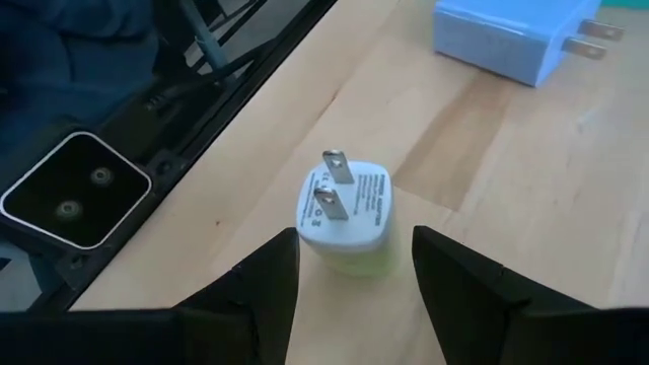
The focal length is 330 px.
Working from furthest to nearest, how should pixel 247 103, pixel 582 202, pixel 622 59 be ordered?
pixel 247 103, pixel 622 59, pixel 582 202

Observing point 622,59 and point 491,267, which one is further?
point 622,59

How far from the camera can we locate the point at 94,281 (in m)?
0.158

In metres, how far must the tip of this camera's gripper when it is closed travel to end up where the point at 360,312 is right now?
0.030

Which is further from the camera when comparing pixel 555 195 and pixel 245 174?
pixel 245 174

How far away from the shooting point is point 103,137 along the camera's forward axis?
14.5 cm

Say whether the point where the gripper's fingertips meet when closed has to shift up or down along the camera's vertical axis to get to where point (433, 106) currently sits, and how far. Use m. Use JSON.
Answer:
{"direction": "up", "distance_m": 0.056}

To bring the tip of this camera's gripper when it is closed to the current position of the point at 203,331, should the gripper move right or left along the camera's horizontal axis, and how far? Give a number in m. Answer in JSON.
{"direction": "left", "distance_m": 0.026}

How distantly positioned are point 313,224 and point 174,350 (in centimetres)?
6.4

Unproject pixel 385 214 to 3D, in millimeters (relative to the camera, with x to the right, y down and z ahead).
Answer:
(16, 9, 96)

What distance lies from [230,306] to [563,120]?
0.497ft

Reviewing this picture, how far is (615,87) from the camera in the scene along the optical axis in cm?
14.1

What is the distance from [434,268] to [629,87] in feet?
0.422

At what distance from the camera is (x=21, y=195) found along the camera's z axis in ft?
0.407

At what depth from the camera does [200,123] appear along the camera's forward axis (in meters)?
0.193

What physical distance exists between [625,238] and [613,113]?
0.187 feet

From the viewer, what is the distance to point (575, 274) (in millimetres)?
109

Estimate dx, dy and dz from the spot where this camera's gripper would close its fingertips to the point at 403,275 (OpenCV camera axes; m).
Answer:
(0.017, 0.016, 0.013)

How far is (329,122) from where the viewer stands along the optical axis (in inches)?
6.82

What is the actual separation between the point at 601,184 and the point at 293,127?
137 millimetres

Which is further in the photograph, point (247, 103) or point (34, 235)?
point (247, 103)

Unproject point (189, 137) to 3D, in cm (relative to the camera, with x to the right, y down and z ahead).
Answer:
(-8.1, -2.7, 18.9)

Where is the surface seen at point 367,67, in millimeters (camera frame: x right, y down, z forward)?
(22, -66, 188)

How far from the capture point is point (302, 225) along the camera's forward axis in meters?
0.100

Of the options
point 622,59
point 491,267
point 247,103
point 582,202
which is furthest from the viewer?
point 247,103

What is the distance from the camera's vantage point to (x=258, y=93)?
7.86 inches

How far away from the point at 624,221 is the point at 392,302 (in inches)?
3.36
